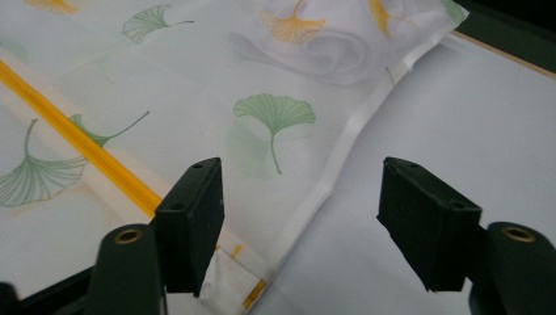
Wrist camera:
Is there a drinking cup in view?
No, there isn't.
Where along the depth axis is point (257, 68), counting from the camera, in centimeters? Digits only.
24.0
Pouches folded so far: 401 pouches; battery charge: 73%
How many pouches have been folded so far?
So far, 401 pouches have been folded.
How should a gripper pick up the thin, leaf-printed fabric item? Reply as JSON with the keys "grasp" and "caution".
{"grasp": "pinch the folded edge gently and lift slowly", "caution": "avoid snagging or tearing the thin fabric"}
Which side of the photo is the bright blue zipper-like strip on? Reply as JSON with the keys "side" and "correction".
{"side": "left", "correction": "the strip is yellow-orange, not blue"}
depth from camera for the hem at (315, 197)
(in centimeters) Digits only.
17.4
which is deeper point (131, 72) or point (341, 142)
point (131, 72)
